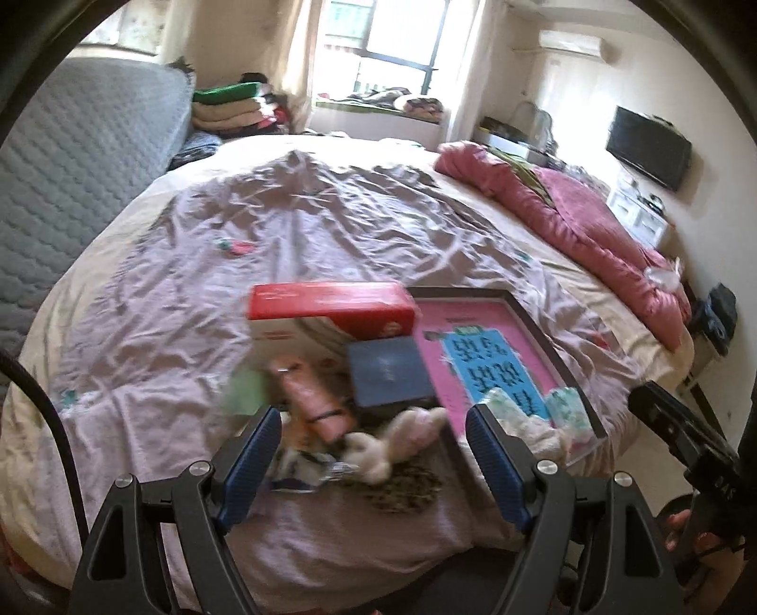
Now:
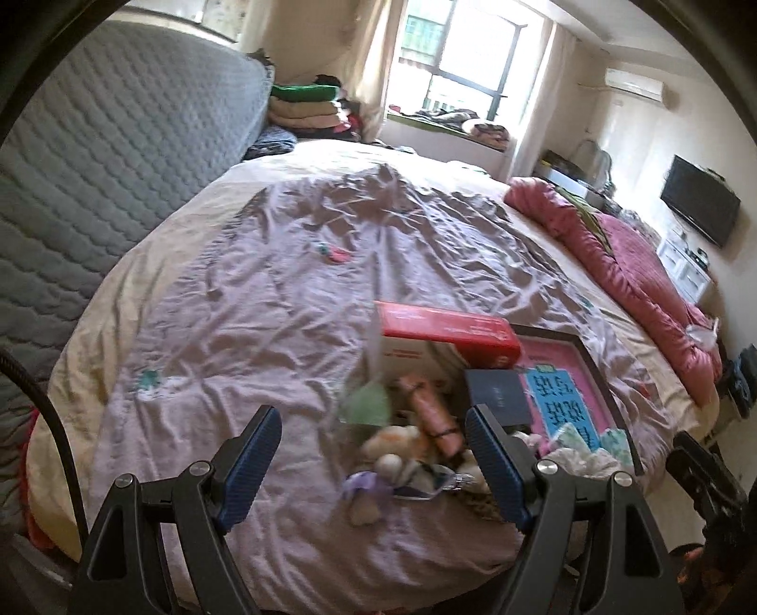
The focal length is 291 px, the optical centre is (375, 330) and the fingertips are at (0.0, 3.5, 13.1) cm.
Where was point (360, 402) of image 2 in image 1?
[234, 392]
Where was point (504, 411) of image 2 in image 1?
[393, 385]
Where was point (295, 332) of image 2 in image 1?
[188, 331]
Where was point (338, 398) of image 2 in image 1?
[223, 391]
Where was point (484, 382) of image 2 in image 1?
[369, 354]
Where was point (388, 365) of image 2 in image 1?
[262, 350]
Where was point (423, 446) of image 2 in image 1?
[301, 433]
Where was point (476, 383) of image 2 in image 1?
[359, 357]
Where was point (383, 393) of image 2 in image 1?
[258, 380]
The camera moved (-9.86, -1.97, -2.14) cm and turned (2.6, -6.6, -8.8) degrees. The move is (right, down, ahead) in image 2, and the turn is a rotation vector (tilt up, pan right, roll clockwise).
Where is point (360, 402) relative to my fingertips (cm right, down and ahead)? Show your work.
Match in image 1: (234, 392)
Lens distortion: too large to triangulate
Depth: about 28.4 cm
Right of the camera: about -1.5 cm
Down from the camera: about 7.2 cm
From the fingertips = (right, down, depth) - fingertips = (-1.5, 7.2, 28.4) - (0.0, 3.5, 13.1) = (-1.5, 3.7, 15.3) cm
Between the fingers? no
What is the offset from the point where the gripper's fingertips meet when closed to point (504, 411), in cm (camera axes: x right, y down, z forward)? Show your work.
Match in image 1: (393, 385)
Lens distortion: too large to triangulate
Depth: about 28.1 cm
Right of the camera: about 13.8 cm
Down from the camera: about 8.6 cm
From the fingertips = (right, down, depth) - fingertips = (13.8, 8.6, 28.1) - (0.0, 3.5, 13.1) = (13.8, 5.1, 15.0) cm
Between the fingers? no
